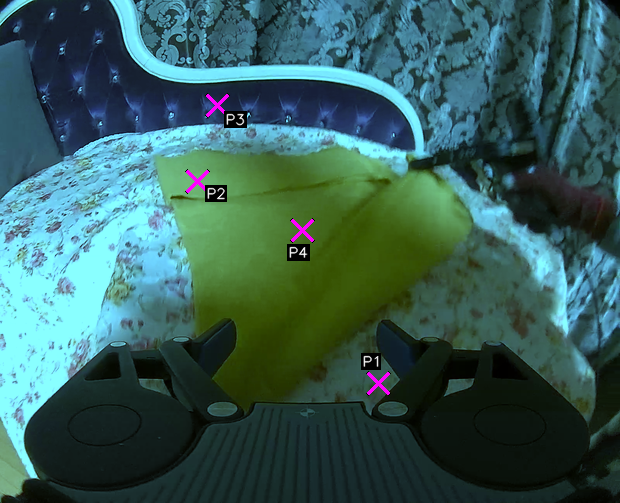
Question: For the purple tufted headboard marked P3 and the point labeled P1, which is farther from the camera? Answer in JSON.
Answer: {"result": "purple tufted headboard marked P3"}

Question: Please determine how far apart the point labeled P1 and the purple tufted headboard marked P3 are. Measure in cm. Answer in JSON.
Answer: {"result_cm": 66.0}

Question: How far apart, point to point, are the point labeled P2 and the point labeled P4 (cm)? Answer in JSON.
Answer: {"result_cm": 17.0}

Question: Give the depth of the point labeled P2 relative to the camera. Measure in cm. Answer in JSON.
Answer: {"result_cm": 37.0}

